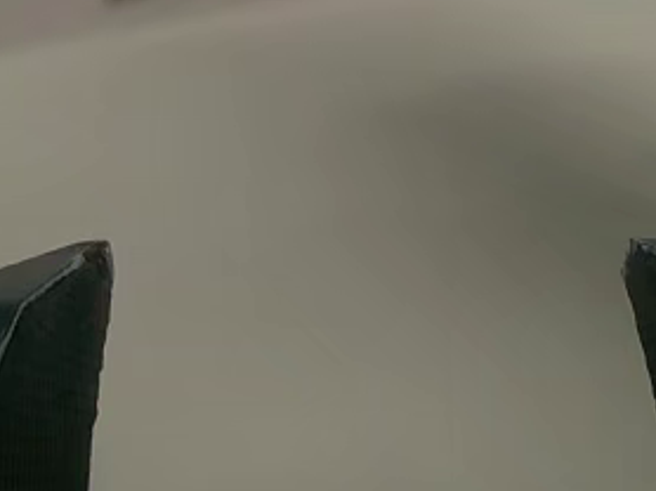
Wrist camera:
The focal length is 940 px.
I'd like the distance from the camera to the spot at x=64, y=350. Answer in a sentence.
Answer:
It's roughly 8.6 centimeters from the lens.
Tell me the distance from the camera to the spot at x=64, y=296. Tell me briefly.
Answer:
Somewhere near 8.7 centimeters.
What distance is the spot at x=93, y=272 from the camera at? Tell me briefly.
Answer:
Maybe 9.8 centimeters.
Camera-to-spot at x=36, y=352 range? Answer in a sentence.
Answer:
I'd say 7.8 centimeters.
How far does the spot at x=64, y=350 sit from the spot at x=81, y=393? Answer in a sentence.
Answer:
It comes to 0.7 centimeters.
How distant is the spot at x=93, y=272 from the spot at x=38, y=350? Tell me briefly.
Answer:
roughly 2.0 centimeters
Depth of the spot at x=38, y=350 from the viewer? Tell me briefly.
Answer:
7.9 centimeters or so.
